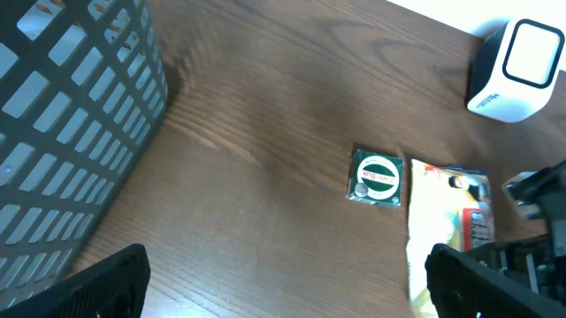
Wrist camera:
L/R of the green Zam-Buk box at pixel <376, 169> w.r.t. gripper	right
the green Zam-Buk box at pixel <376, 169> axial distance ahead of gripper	25 cm
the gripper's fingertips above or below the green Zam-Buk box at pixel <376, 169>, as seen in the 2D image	below
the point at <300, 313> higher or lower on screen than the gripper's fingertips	lower
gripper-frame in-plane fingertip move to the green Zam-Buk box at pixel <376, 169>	12 cm to the right / 10 cm down
